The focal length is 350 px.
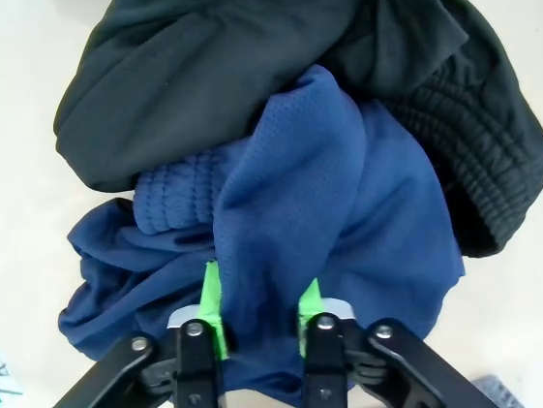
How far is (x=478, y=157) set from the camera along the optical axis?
13.9cm

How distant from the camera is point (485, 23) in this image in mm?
126

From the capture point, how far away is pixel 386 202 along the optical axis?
136mm

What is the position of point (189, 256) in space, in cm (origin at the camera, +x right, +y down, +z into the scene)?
(-3.4, 2.2, 14.3)

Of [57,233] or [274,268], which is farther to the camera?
[57,233]

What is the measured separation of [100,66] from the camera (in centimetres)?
11.3

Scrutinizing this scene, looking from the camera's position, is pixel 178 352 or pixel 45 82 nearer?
pixel 178 352

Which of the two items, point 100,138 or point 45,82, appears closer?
point 100,138

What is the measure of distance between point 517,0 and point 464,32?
16.7 cm

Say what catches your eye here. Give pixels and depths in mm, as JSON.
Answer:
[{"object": "black garment", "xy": [252, 53], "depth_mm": 111}]

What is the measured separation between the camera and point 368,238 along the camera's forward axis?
0.449 feet

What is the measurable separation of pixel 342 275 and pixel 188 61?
0.099 metres

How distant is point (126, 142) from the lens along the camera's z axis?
118 millimetres

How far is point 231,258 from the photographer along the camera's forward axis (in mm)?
112

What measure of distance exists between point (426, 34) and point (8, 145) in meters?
0.294

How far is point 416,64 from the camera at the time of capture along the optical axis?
0.385 feet

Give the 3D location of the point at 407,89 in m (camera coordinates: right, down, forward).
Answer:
(0.053, -0.044, 0.125)

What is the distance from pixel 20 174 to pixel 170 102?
20.3cm
